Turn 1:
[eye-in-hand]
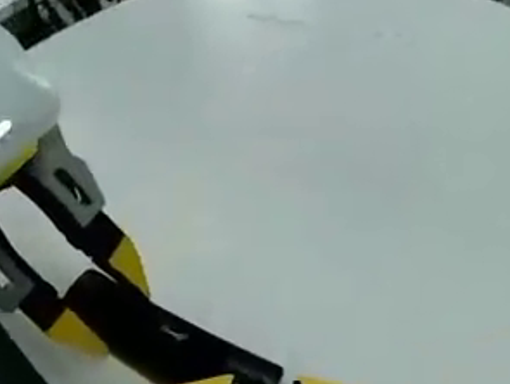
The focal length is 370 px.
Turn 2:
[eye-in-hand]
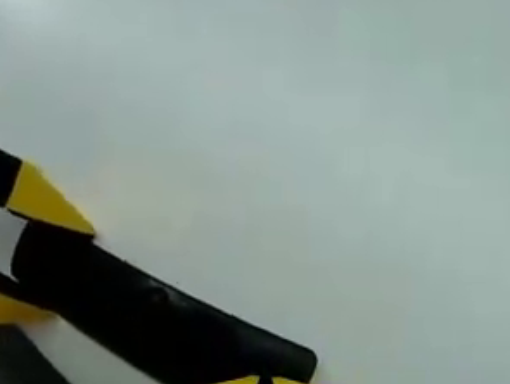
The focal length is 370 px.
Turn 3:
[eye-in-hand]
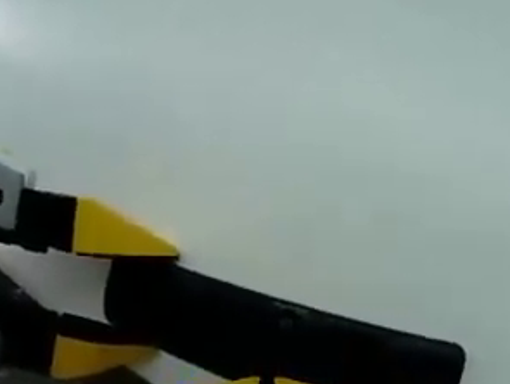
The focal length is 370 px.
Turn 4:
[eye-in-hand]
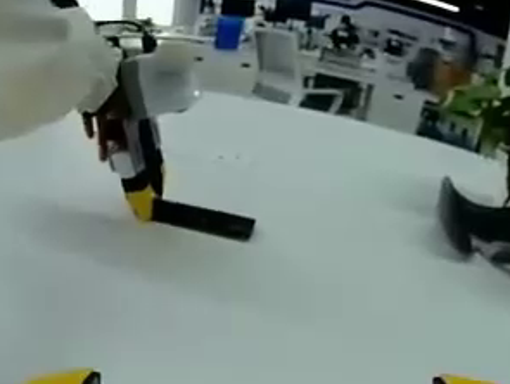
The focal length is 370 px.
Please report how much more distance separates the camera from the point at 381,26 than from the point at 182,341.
Around 176.7 in, I think.
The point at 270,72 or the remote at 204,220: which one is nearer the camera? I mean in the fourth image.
The remote at 204,220.
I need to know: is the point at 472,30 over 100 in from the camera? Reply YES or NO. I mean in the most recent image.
YES
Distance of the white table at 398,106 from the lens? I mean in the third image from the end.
It's roughly 6.3 in from the lens.
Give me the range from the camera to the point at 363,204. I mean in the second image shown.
5.9 in or so.
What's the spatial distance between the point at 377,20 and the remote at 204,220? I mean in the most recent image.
They're about 211.5 in apart.
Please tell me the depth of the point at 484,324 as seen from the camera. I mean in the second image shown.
Maybe 4.9 in.
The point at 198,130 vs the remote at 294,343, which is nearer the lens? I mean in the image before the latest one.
Pretty sure it's the remote at 294,343.
